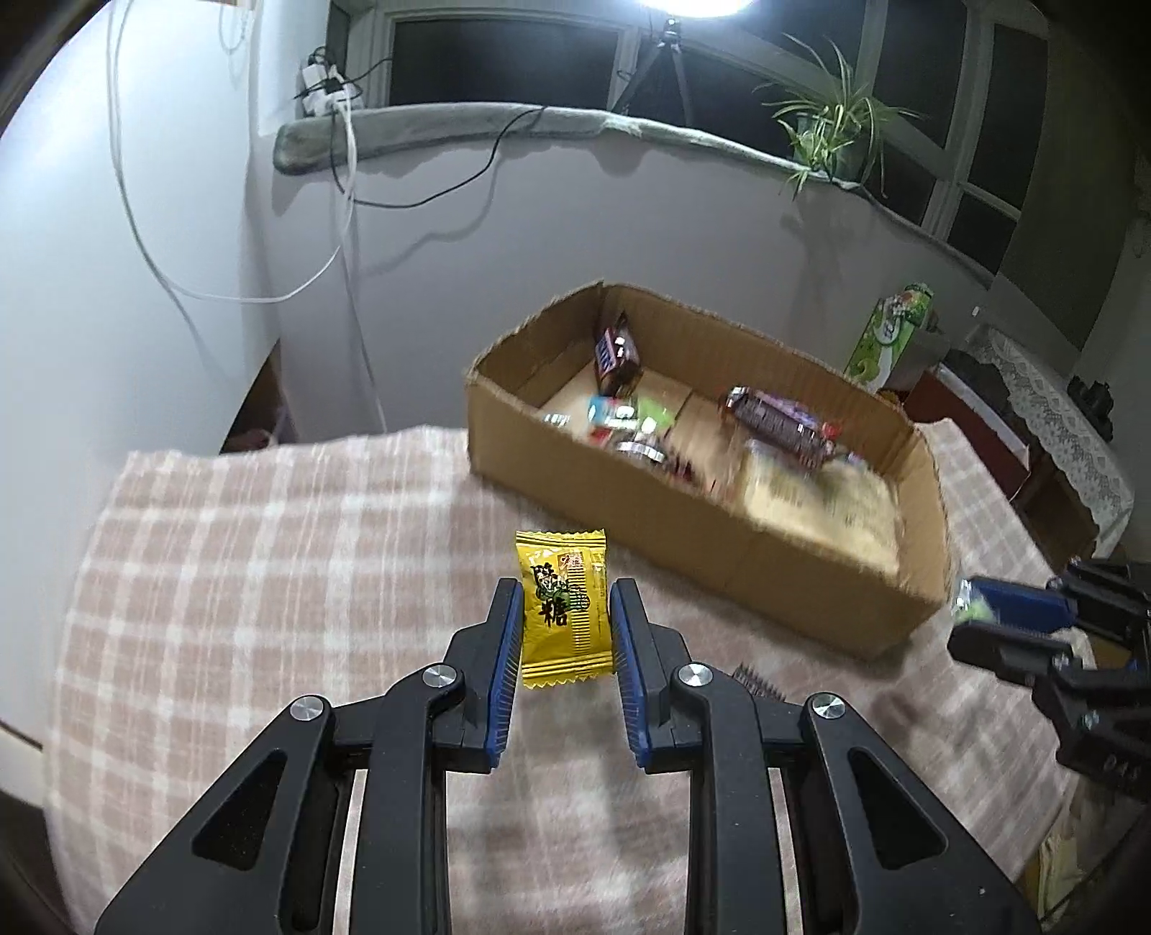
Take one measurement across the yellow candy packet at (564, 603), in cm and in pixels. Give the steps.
Actual size: about 4.4 cm
Endpoints: (562, 533), (567, 682)
Size in pixels = sqrt((567 - 562)^2 + (682 - 533)^2) = 149 px
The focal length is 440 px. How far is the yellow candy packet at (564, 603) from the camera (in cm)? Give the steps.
Depth = focal length * actual size / size in pixels = 440 * 4.4 / 149 = 13.0 cm
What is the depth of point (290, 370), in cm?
60.2
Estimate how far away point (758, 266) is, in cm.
63.1
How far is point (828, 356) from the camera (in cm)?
81.0
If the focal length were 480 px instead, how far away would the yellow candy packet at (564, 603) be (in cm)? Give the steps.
Depth = focal length * actual size / size in pixels = 480 * 4.4 / 149 = 14.2 cm
